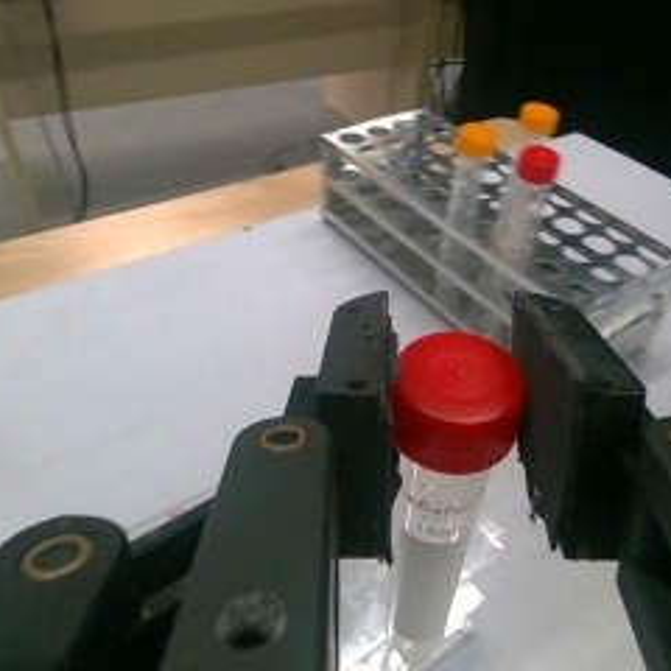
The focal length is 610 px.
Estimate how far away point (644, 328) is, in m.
0.367
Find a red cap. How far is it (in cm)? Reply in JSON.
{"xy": [459, 384], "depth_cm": 9.4}
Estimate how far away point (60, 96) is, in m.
1.328
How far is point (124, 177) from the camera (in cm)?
184.6
